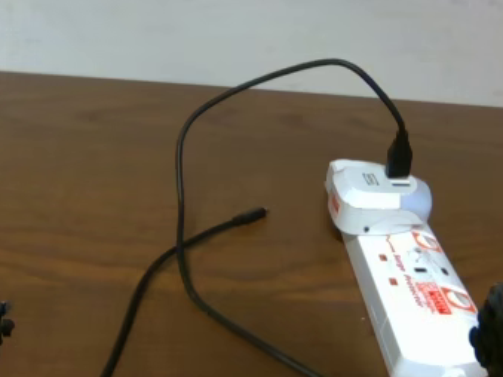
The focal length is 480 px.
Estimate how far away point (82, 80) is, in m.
0.615
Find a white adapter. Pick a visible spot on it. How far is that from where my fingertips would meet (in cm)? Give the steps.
Where the fingertips would meet: at (225, 337), depth ≈ 9.5 cm
White adapter: at (417, 299), depth ≈ 29.5 cm
Forward = object depth − fingertip depth = 29.5 − 9.5 = 20.0 cm
Right of the fingertips ≈ 11.7 cm
Down from the fingertips ≈ 5.0 cm
Straight-line distance = √(forward² + right² + down²) = √(20.0² + 11.7² + 5.0²) = 23.7 cm
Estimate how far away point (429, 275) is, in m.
0.311
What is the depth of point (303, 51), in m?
0.598
